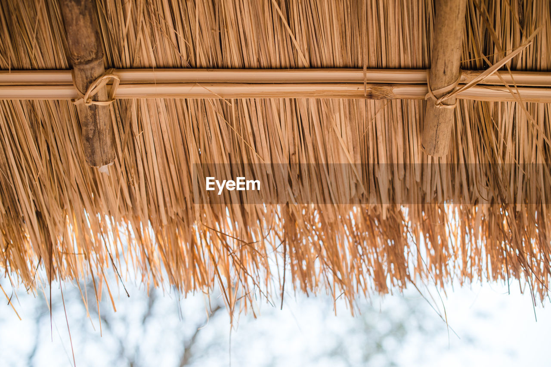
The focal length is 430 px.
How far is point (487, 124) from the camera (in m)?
0.815
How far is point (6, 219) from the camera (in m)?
0.894
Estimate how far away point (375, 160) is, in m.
0.852
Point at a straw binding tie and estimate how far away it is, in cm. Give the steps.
Location: (96, 89)
Edge pixels: (72, 101), (119, 79)
Apparent size = sqrt((119 - 72)^2 + (101 - 79)^2) = 52 px
Real size: about 8.5 cm
Depth = focal length * real size / apparent size = 430 * 8.5 / 52 = 70.3 cm
